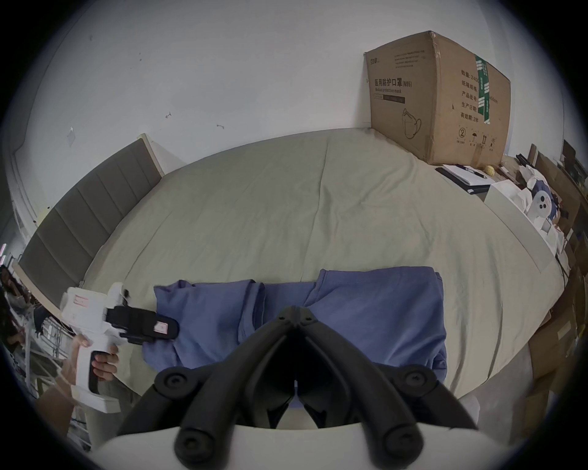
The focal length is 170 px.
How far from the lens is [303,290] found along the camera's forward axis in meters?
0.22

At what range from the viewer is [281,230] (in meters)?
0.34

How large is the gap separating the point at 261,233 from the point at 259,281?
110 millimetres

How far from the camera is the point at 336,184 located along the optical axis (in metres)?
0.43

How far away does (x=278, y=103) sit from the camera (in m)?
0.82

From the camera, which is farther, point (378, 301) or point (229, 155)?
point (229, 155)

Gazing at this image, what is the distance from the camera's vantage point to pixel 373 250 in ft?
0.88

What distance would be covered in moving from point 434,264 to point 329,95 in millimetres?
1028

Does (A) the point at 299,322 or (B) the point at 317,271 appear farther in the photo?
(B) the point at 317,271

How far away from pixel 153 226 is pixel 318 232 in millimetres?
552

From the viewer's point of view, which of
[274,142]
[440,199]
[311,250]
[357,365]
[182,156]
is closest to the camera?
[357,365]

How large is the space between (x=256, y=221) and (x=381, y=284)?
10.89 inches

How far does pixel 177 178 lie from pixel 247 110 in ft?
1.89

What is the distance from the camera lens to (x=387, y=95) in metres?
0.58

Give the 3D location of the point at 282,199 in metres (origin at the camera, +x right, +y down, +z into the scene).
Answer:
(-0.028, -0.088, 0.418)

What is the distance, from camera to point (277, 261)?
28.5 centimetres

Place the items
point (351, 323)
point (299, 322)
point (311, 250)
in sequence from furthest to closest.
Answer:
point (311, 250) > point (351, 323) > point (299, 322)

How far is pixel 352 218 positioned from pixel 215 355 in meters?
0.32

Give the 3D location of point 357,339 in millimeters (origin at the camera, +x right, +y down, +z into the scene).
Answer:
(67, 110, 156)

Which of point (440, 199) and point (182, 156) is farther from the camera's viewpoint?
point (182, 156)

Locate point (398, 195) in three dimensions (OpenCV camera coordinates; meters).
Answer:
(0.246, -0.094, 0.357)

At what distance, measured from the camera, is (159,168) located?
1.01 metres

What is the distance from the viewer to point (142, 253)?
1.246 ft
